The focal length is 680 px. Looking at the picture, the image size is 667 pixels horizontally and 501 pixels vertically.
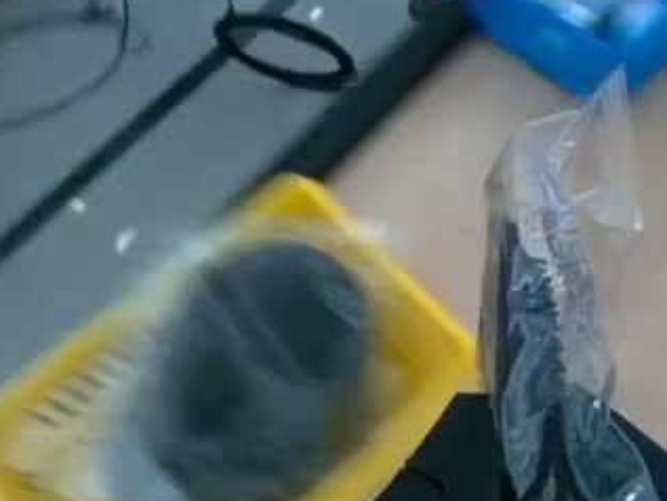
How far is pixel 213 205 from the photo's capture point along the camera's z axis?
4.212 feet

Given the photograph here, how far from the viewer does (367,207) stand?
33.3 centimetres

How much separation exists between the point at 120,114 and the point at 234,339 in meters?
1.322

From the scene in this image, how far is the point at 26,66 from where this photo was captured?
164.4 cm

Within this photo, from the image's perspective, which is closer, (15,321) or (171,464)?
(171,464)

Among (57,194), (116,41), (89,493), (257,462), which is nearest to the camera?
(257,462)

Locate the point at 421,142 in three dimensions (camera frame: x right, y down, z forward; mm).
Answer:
(45, -54, 344)

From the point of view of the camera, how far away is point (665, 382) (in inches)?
9.60

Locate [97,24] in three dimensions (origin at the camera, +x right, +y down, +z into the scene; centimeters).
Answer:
(-50.5, -49.6, 165.4)

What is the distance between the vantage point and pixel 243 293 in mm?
242

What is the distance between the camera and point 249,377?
234mm

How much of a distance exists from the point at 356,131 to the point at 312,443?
0.172 metres

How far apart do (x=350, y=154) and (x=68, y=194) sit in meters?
1.151

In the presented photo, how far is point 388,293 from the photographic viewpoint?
0.810ft

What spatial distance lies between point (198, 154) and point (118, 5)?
537mm

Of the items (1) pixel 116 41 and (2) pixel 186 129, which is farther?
(1) pixel 116 41

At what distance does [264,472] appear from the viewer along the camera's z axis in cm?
23.1
